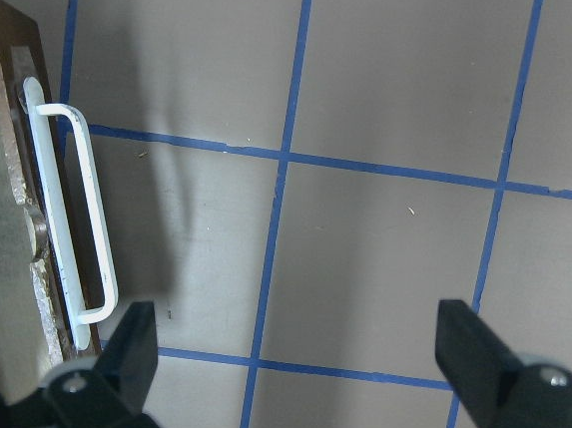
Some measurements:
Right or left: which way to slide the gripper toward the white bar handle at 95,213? The answer is left.
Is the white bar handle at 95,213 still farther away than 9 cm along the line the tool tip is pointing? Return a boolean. true
